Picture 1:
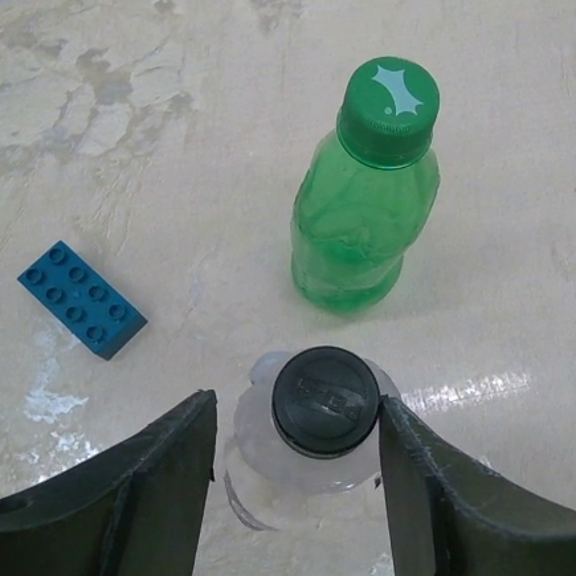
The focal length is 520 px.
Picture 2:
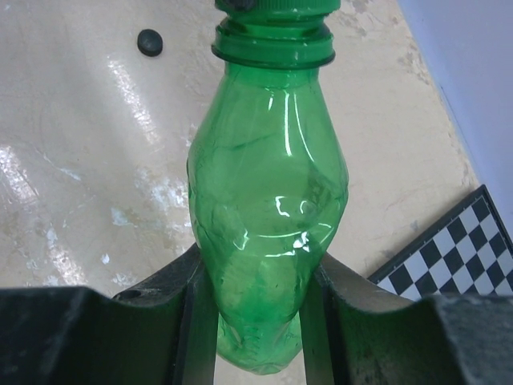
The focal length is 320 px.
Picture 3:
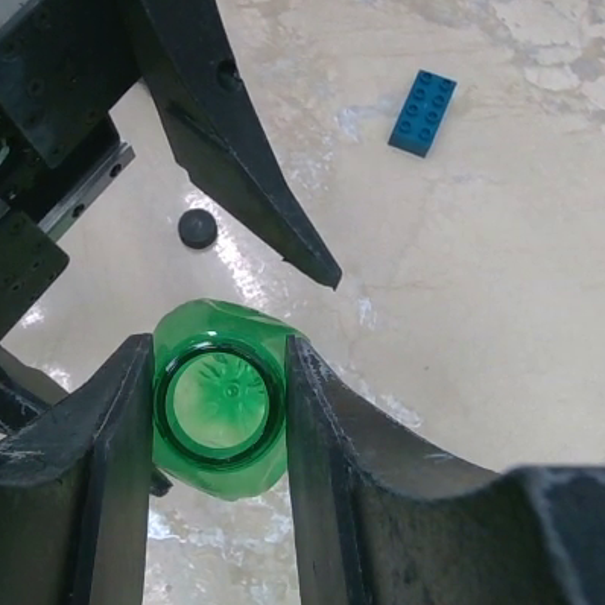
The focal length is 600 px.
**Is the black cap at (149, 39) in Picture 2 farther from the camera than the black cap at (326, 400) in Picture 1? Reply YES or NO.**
YES

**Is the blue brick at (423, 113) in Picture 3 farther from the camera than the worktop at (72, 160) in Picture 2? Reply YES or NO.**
YES

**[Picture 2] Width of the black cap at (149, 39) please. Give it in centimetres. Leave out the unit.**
3.0

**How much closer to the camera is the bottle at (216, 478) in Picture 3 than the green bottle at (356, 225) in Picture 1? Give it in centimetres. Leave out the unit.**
4.9

